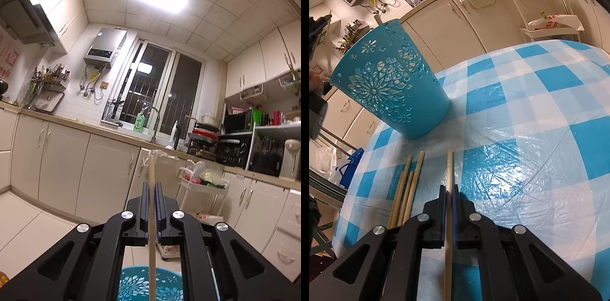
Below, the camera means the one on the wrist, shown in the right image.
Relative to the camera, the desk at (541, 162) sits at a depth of 0.10 m.
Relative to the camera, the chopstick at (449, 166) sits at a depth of 0.15 m.
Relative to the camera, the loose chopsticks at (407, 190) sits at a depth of 0.16 m.
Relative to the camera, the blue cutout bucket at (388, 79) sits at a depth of 0.13 m.
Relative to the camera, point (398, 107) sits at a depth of 0.16 m.
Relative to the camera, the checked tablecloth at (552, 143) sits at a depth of 0.11 m.
